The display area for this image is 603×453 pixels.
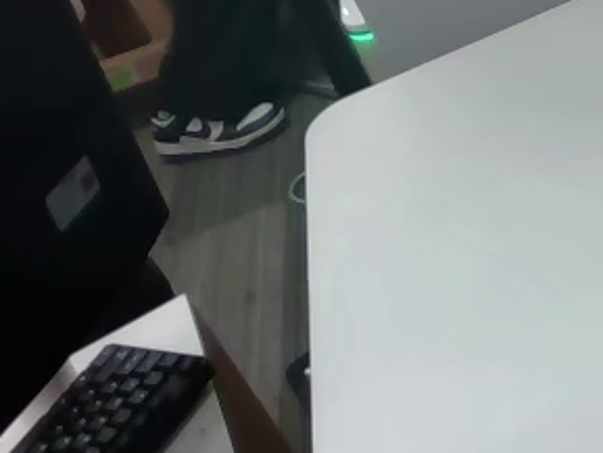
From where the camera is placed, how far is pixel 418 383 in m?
0.54

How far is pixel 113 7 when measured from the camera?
246.5cm

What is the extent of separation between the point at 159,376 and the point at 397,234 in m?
0.36

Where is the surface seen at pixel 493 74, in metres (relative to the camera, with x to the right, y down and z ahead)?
(0.107, -0.086, 0.704)

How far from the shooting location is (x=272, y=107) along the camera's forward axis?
2.35 metres

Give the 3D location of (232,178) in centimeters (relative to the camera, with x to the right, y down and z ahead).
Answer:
(-12.0, -8.4, 226.4)

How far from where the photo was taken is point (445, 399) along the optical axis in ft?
1.73

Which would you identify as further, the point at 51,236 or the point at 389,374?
the point at 51,236

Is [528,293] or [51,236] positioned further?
[51,236]

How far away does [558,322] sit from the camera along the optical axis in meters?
0.53

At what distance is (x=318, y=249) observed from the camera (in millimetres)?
652

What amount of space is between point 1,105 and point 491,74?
0.30m

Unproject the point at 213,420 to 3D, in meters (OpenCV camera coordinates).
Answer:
(-0.063, 0.140, 0.925)

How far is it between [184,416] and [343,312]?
36.2cm

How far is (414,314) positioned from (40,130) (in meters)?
0.35

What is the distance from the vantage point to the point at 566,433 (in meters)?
0.48

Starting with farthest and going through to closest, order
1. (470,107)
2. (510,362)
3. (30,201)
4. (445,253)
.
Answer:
(30,201), (470,107), (445,253), (510,362)

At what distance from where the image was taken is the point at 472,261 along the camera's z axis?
1.930ft

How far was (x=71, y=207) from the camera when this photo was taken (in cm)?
86.8

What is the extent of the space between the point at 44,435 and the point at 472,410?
0.51m

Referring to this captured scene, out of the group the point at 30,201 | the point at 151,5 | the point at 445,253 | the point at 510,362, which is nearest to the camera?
the point at 510,362

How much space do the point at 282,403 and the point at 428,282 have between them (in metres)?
1.17
